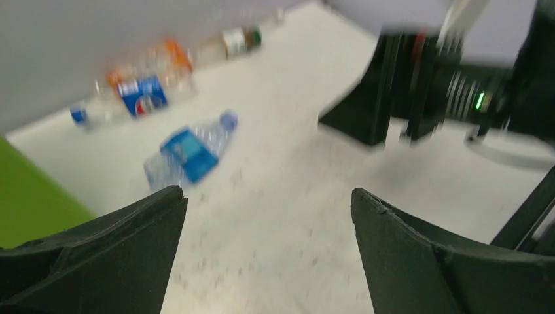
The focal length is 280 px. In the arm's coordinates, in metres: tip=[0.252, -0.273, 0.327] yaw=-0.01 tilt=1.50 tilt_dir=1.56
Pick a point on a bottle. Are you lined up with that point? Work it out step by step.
Bottle: at (190, 154)
Where the gripper would land if lowered straight down: (265, 296)
Error right in the image ~ -0.138 m
Error up in the image ~ 0.219 m
Image right, in the arm's axes = (cos(yaw), sin(yaw)) = (cos(-0.01), sin(-0.01)) = (1.000, -0.010)
Image up, in the arm's axes = (-sin(yaw), cos(yaw)) = (0.010, 1.000)
Move = error right * image right + error up * image up = -0.138 * (1.000, -0.010) + 0.219 * (0.010, 1.000) = (-0.136, 0.220) m
Goal = tip + move = (0.252, -0.273) + (-0.136, 0.220) = (0.116, -0.053) m
Length of the move = sqrt((-0.136)**2 + 0.220**2) = 0.259 m
Lined up (within 0.02 m)? 0.259 >= 0.02, so no
